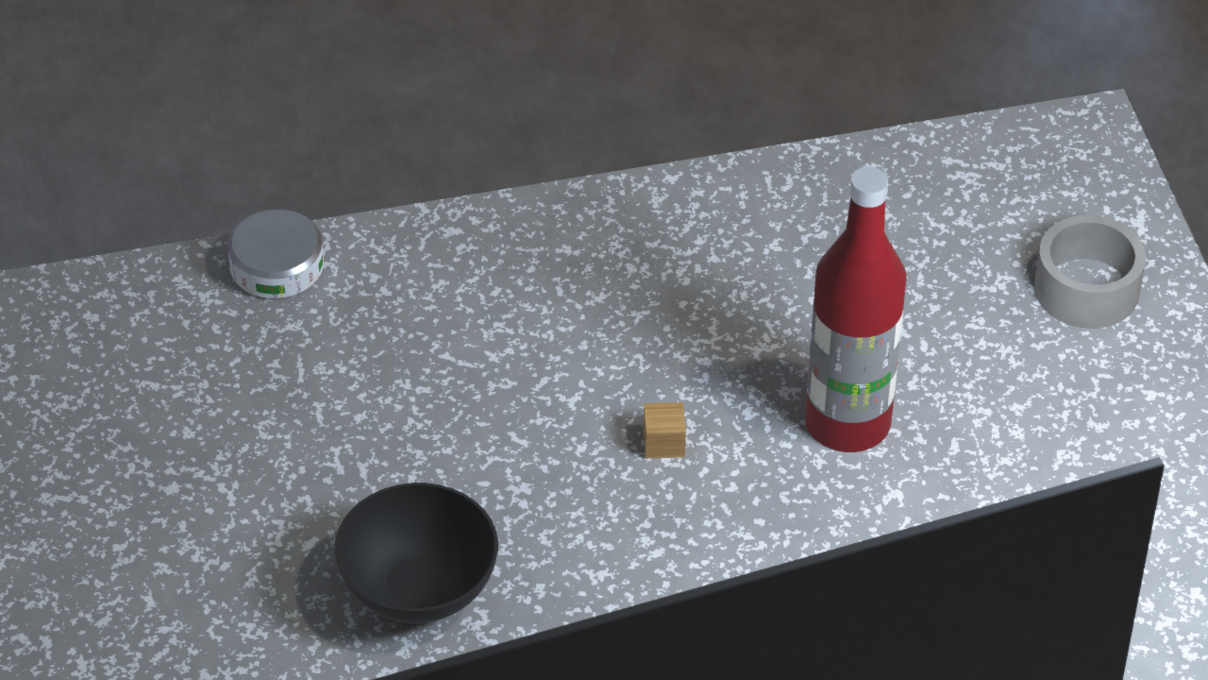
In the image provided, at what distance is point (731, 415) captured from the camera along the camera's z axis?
10.466 feet

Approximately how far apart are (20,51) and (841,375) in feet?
5.930

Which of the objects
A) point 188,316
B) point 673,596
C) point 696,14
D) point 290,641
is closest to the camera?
point 673,596

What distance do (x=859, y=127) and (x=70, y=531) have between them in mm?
1662

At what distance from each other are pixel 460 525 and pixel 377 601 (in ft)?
0.405

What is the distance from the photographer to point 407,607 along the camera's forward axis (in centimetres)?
304.1

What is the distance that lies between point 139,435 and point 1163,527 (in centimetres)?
88.8

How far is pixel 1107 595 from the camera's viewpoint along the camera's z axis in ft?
8.694

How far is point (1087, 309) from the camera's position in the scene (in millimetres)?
3242

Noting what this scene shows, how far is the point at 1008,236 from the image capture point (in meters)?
3.335

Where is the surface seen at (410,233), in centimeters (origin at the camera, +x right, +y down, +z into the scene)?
(-17.7, -9.7, 333.1)

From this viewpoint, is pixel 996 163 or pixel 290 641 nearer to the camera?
pixel 290 641

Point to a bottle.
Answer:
(856, 326)

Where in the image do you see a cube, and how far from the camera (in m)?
[664,430], 3.133 m

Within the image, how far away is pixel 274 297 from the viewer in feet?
10.726

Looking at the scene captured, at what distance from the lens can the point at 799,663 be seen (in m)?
2.574

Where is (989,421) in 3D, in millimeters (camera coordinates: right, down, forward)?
(338, 71, 3187)

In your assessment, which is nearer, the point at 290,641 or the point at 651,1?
the point at 290,641

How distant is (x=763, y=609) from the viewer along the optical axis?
2.510 metres
